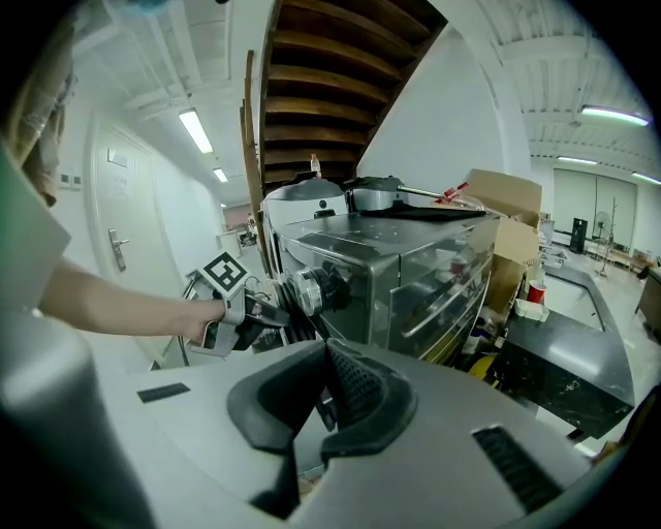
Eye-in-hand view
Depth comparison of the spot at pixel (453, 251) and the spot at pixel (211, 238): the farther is the spot at pixel (211, 238).
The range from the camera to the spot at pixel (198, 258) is 2.276m.
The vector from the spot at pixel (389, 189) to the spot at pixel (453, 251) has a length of 1.221m.
